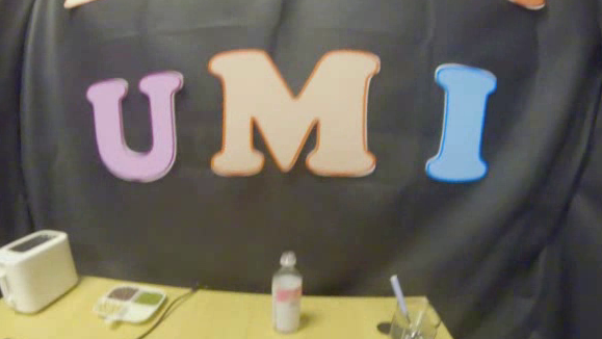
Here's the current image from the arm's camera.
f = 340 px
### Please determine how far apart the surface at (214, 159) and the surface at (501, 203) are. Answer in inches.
Approximately 27.2 in.

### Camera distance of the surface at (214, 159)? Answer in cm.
Approximately 73.2 cm.

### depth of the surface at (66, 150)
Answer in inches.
Approximately 28.8 in.

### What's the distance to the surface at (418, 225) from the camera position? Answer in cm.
Approximately 75.6 cm.

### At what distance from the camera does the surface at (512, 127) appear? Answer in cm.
Approximately 69.2 cm.

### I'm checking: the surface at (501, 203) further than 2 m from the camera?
No.

